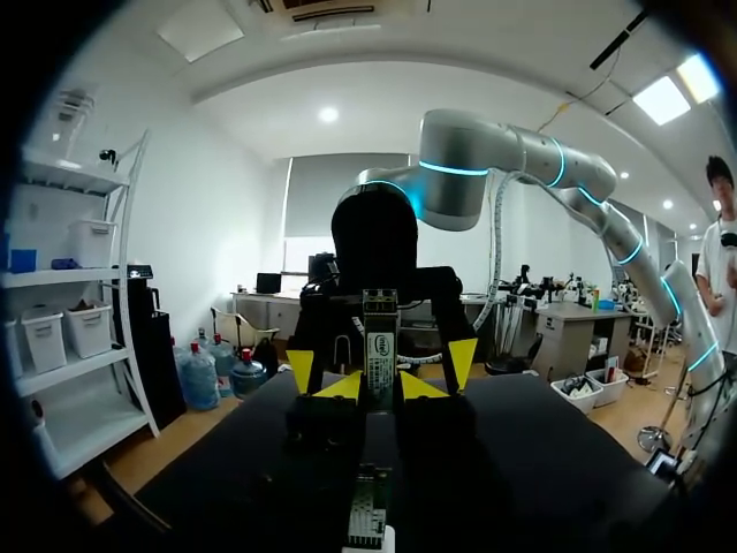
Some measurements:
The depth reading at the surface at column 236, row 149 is 7.0 ft.
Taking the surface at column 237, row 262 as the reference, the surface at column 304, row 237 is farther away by 1.8 ft.
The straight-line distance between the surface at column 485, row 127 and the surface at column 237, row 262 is 9.4 ft.
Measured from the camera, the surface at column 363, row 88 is 5.1 ft away.
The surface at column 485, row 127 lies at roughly 0.8 ft from the camera.
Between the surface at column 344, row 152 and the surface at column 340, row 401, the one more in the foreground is the surface at column 340, row 401.
